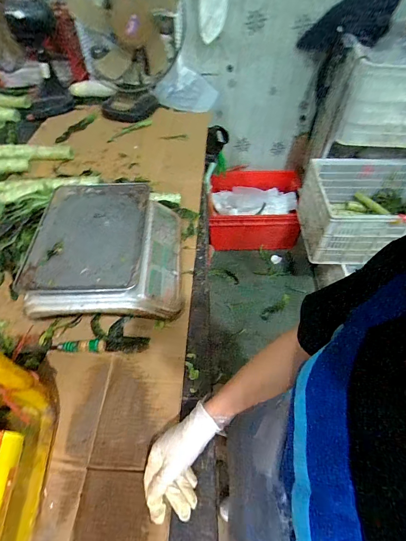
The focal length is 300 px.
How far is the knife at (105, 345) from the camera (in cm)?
63.2
